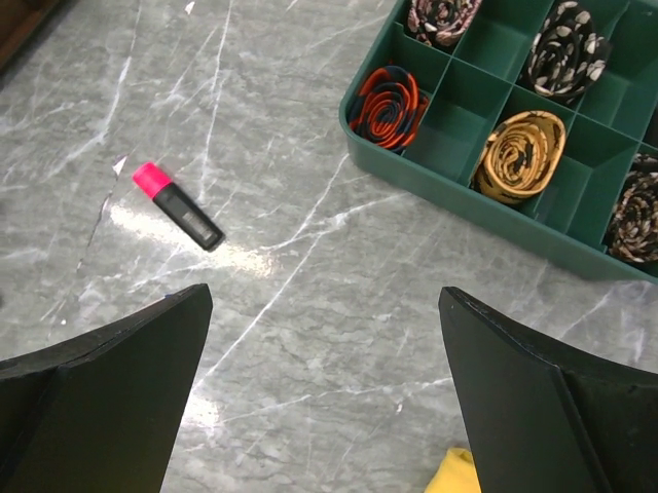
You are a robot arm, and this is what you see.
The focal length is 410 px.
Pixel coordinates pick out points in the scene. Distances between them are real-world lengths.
How far apart, point to point, are pixel (295, 230) and pixel (136, 300)? About 16.8 cm
How far from the camera would you say pixel (350, 389) is? About 37.3 cm
Camera distance of pixel (136, 300)? About 38.8 cm
What is the true 3D distance from pixel (532, 388) to pixel (350, 389)? About 31.4 cm
